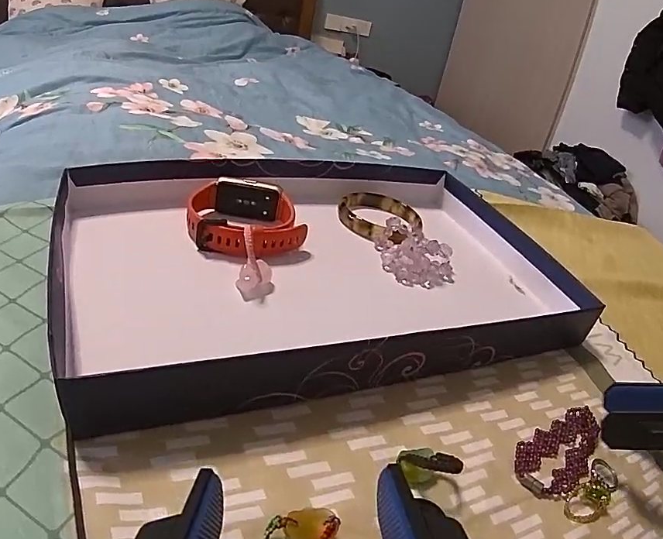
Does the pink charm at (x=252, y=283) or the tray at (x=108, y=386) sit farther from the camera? pink charm
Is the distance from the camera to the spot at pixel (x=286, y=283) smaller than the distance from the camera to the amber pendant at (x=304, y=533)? no
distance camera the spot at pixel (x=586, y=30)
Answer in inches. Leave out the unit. 67.1
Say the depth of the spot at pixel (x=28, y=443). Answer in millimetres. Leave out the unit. 139
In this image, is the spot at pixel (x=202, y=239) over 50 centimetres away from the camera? no
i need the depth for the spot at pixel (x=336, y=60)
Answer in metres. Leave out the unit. 1.601
